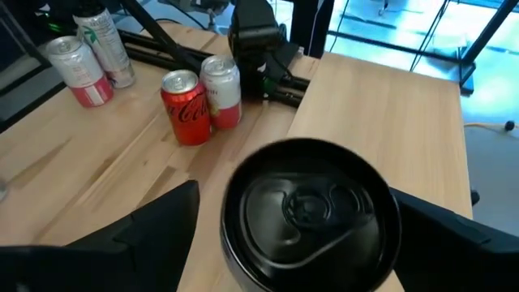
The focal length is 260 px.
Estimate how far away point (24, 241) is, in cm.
36.0
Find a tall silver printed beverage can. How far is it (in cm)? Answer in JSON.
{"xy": [98, 29], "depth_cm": 46.0}
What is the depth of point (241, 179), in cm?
9.1
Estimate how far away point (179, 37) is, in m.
0.695
